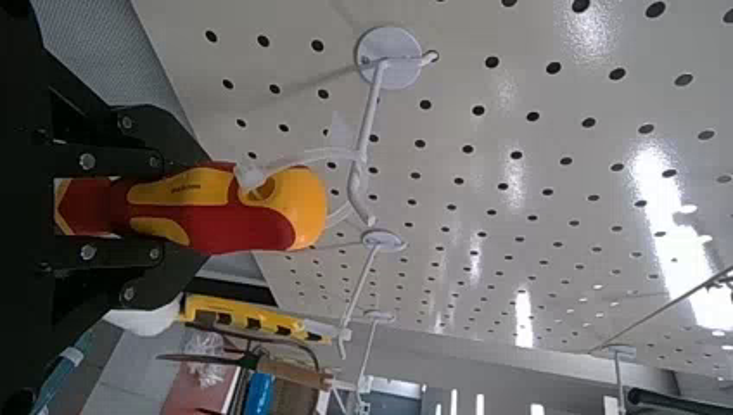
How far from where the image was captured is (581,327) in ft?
1.32

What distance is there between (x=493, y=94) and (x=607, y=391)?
7.946ft

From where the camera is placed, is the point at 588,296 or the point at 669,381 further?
the point at 669,381

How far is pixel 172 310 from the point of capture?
12.35 inches

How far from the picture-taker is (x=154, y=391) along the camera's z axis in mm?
1876

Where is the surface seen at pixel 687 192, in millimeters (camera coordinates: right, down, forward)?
(193, -12, 226)

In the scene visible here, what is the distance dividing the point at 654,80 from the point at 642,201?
0.09 meters

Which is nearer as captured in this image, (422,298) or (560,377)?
(422,298)

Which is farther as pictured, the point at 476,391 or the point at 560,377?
the point at 476,391

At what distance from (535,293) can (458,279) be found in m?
0.07

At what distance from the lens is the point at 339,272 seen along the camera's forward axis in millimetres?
390

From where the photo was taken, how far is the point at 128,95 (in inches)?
11.13

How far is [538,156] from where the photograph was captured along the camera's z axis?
0.22m

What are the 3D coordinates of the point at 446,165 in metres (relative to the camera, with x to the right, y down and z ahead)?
(0.050, -0.030, 0.241)

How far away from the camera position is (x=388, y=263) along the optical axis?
35.9 cm

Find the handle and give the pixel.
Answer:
[216,204]

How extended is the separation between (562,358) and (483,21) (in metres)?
2.21

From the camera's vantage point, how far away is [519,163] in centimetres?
23.0
